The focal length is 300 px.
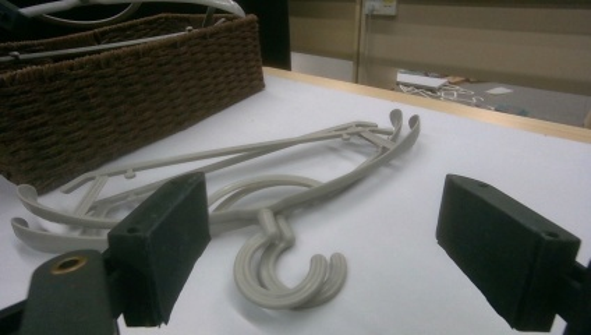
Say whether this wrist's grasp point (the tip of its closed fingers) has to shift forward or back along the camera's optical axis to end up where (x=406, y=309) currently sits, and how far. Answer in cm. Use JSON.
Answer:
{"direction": "forward", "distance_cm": 8.6}

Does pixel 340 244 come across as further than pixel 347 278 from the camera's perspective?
Yes

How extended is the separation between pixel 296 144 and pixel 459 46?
4.458ft

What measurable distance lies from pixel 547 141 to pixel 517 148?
44 millimetres

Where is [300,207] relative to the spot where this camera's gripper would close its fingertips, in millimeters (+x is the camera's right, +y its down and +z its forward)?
(-4, 31, 171)

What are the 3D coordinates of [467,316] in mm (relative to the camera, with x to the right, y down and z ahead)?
(110, 95, 192)

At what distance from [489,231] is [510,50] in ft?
5.18

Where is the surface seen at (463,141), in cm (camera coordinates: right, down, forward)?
(20.5, -3.1, 36.7)

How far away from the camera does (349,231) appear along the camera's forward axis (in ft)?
0.84

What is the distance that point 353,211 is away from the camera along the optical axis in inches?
10.93

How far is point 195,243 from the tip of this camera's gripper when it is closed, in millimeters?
48

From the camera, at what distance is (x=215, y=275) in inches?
9.00

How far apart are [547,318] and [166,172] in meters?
0.35

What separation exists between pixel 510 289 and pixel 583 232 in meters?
0.25

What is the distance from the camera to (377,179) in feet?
1.03

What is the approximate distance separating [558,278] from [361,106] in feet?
1.37

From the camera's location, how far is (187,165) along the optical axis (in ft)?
1.18

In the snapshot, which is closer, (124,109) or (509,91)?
(124,109)

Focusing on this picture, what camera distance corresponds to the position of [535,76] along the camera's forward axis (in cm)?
129.5

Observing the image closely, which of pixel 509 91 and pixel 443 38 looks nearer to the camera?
pixel 443 38

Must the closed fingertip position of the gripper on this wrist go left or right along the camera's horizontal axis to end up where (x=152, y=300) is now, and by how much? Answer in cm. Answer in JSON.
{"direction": "left", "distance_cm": 4.0}

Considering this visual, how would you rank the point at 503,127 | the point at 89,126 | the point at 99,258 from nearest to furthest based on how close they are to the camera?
the point at 99,258
the point at 89,126
the point at 503,127

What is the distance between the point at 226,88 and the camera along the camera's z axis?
483 millimetres

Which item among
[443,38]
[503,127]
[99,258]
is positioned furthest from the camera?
[443,38]

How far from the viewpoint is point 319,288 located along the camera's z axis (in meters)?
0.21

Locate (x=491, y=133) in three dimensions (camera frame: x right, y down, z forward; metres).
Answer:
(0.248, -0.043, 0.380)

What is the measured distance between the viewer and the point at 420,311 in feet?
0.64
